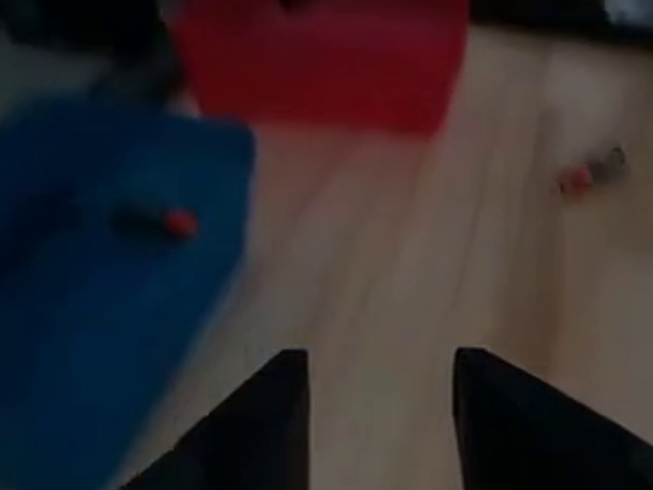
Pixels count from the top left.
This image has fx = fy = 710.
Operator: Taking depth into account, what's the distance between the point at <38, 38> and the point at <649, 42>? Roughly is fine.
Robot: 239 cm.
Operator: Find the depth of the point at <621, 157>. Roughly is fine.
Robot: 44 cm.
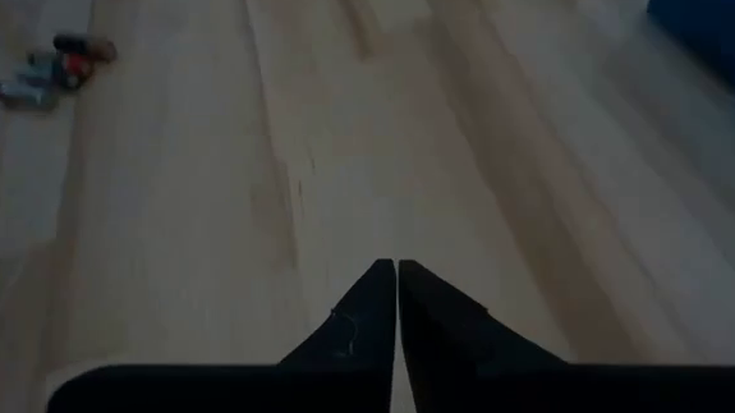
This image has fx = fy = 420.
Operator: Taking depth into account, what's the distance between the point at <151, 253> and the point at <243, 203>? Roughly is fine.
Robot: 6 cm.
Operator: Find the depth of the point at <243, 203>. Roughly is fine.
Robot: 24 cm.
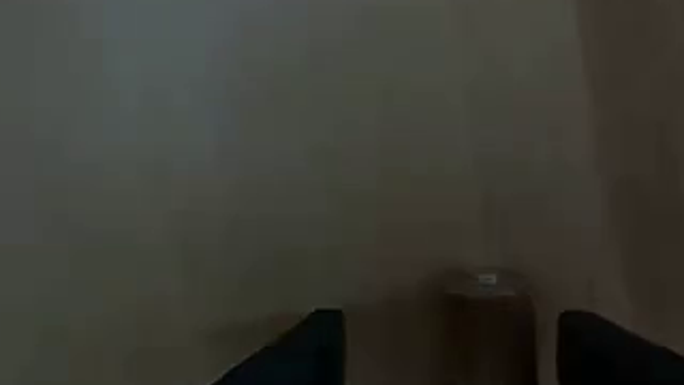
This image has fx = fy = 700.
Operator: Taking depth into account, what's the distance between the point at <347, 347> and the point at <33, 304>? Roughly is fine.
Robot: 5 cm.
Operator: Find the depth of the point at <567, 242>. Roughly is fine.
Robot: 11 cm.
